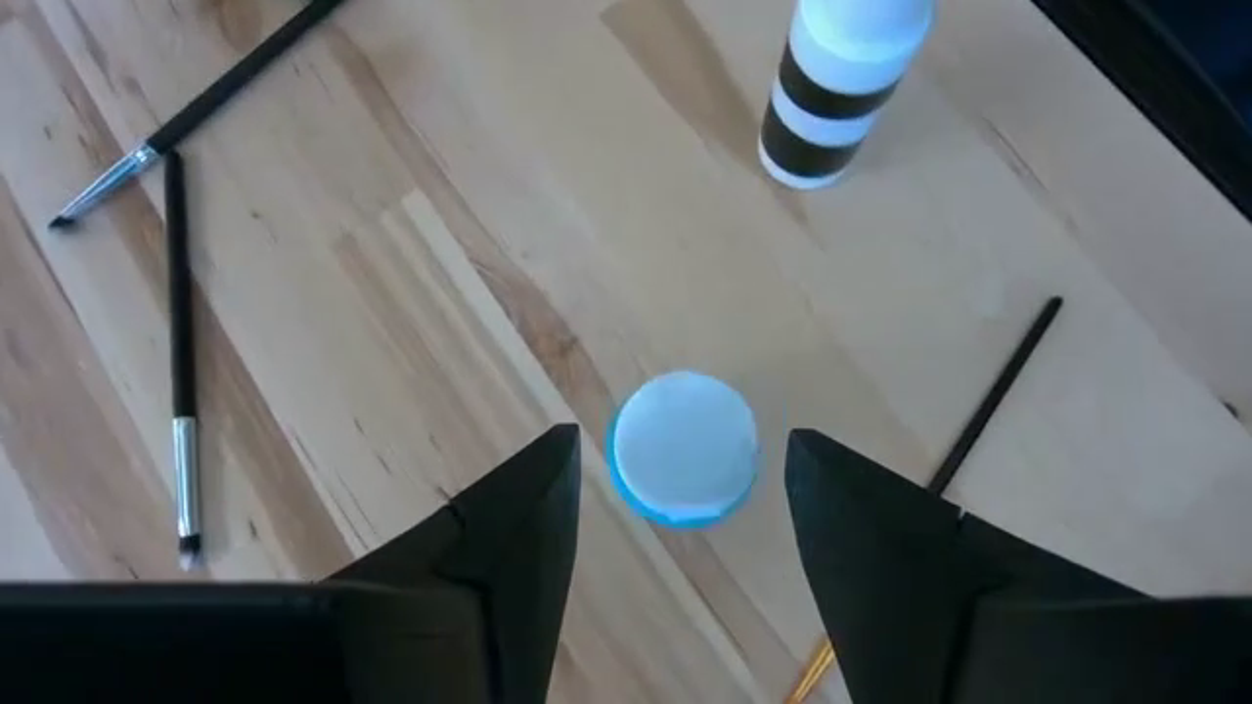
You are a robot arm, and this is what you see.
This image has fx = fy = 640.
Is the white cap @ (685, 448) slimmer than 67 millimeters?
=> Yes.
what's the camera-frame offset from the black-and-white bottle @ (853, 40) to the white cap @ (685, 448) (left/right, up/down, forward/back)? I need it in mm.
=> 44 left, 93 down, 37 back
